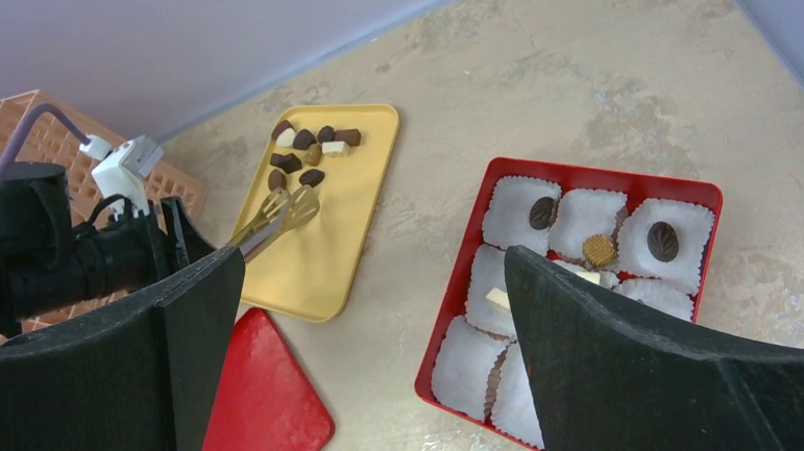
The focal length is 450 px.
If you stood in front of the camera looking at it, would the red box located at <576, 177> be on your left?
[A] yes
[B] no
A
If arms enter from the left and right edges of the photo and the nearer arm always does the grasp, should the left arm take the red box located at <576, 177>?
[A] yes
[B] no
B
